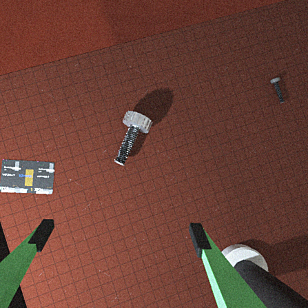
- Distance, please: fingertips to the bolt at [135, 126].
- 24.8 centimeters
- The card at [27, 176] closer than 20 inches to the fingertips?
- yep
